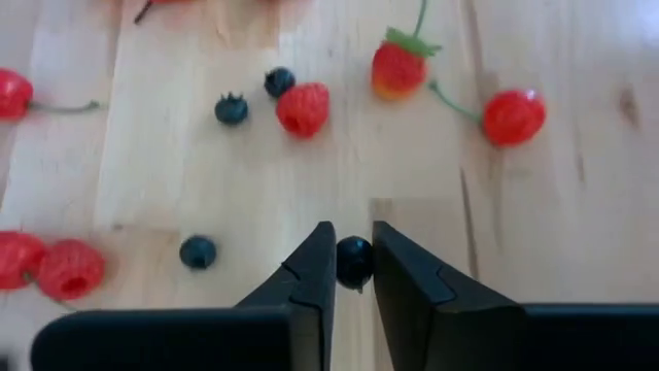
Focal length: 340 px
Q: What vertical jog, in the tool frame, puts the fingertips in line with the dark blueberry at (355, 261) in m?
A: 0.002 m down.
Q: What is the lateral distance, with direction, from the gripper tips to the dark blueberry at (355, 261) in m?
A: 0.002 m to the left.
